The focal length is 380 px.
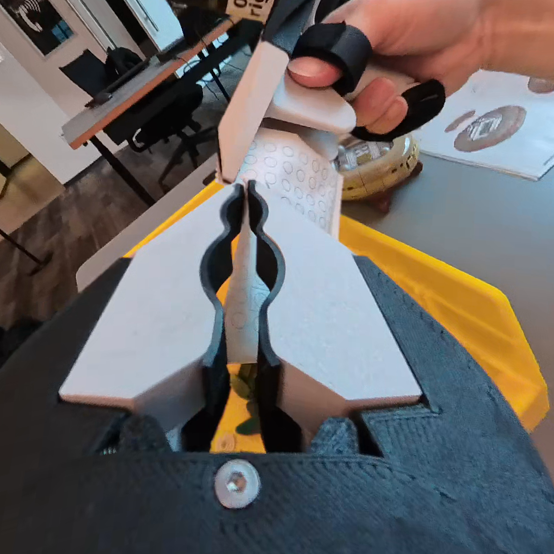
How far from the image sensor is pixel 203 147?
272.8cm

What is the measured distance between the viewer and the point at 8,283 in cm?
298.2

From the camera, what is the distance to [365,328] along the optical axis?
0.264 ft

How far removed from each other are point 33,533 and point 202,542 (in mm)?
21

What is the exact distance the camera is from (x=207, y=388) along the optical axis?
76 millimetres

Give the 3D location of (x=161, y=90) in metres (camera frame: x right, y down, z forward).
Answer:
(-0.544, -0.876, 1.611)

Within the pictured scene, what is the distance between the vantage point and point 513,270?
0.283 m

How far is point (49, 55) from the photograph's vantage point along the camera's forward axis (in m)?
3.383

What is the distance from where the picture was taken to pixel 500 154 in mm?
353

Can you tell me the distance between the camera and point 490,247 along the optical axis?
0.992ft

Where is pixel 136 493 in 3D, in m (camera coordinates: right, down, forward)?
(-0.019, 0.027, 0.053)

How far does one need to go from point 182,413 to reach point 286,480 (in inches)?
1.10

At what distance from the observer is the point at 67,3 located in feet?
10.186

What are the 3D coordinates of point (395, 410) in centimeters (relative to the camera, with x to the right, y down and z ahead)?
(1.9, 2.1, 6.9)
